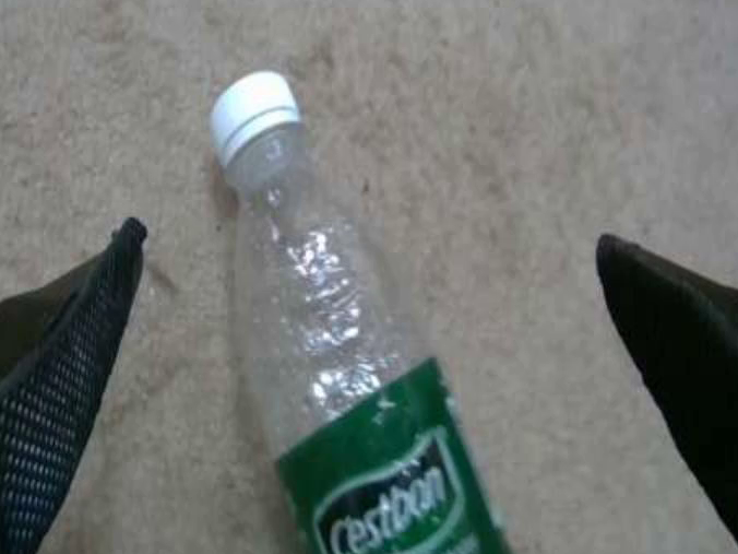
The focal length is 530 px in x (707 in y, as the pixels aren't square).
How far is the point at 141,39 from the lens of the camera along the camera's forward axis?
0.688ft

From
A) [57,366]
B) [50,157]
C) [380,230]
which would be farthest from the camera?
[380,230]

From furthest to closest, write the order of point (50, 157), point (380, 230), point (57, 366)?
point (380, 230), point (50, 157), point (57, 366)

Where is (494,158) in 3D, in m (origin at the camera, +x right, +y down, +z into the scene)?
(0.070, -0.050, 0.304)

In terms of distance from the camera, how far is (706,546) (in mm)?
322

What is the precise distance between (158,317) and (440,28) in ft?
0.659

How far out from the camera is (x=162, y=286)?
0.639ft

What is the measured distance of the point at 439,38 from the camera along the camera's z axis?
0.991 feet

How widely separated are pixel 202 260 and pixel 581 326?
8.45 inches

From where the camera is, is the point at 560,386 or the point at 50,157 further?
the point at 560,386

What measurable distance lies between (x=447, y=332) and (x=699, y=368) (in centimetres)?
16.8

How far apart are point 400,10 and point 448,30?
0.033 m

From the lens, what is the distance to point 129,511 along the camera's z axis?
174 millimetres

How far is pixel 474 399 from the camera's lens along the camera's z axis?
261 millimetres

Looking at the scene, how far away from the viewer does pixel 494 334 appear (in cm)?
27.5

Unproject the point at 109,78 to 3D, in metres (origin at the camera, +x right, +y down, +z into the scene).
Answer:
(-0.101, -0.058, 0.199)

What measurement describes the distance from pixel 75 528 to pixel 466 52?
26.3cm

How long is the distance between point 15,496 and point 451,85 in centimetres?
26.6

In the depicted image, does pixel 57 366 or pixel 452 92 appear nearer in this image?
pixel 57 366

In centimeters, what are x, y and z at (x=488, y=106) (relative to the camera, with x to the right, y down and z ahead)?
(6.9, -7.4, 31.1)

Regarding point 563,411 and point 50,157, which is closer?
point 50,157

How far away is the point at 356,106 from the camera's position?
0.261 m

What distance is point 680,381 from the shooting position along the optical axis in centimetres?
9.9
